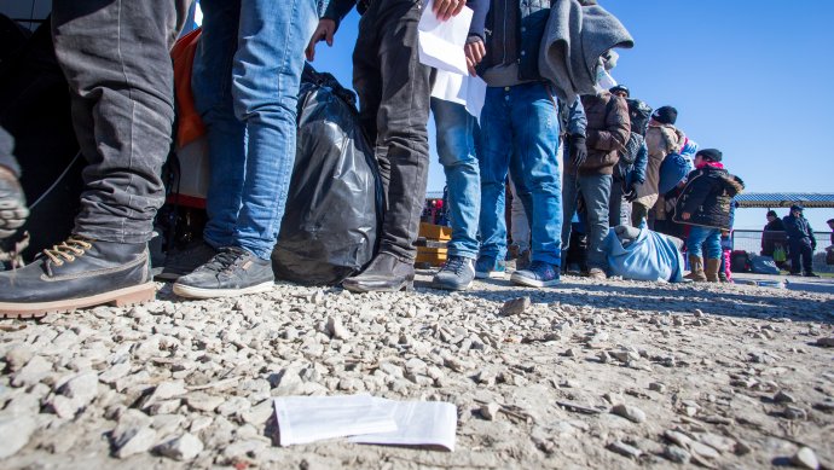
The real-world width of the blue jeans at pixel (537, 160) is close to 0.3 m.
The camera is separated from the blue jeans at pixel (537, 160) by 2.2 m.
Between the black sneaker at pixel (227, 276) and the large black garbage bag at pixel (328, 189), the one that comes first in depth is the black sneaker.
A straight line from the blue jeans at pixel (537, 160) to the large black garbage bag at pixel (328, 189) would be 1.0 m long.
